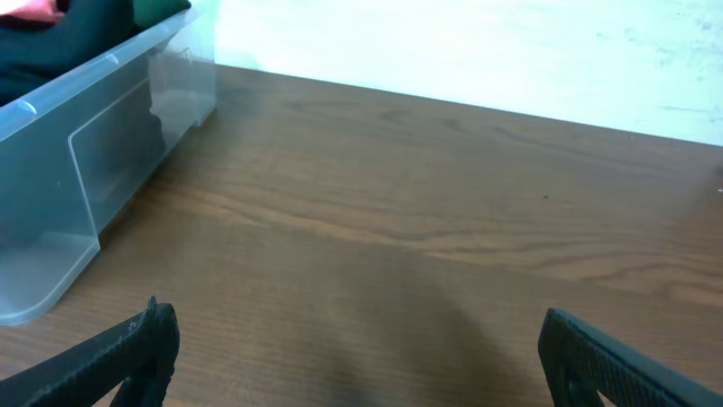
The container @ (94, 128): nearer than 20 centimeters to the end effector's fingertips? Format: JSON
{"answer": false}
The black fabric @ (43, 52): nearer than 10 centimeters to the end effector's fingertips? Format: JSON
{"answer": false}
